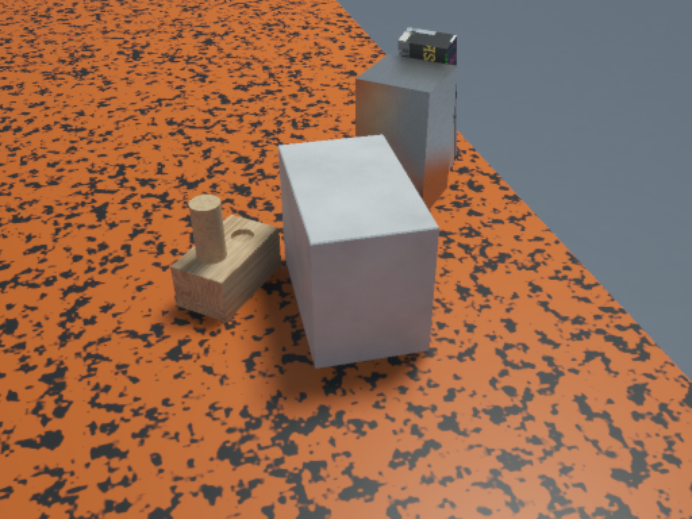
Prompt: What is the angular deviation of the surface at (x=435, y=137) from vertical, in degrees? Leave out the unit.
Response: 0

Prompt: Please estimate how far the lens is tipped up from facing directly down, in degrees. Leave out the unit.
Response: 54

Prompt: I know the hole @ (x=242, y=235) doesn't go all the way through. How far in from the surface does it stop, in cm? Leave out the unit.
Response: 0.5

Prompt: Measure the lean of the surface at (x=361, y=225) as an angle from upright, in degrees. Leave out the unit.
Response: 90

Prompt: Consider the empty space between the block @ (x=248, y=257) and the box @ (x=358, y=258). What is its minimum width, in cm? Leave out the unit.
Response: 0.4

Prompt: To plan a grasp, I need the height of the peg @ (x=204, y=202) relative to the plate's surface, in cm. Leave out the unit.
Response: 4.3

